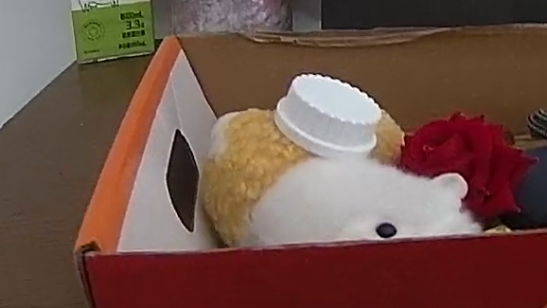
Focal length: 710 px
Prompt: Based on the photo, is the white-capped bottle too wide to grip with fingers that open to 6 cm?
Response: no

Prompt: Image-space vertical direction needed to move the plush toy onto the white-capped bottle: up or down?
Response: up

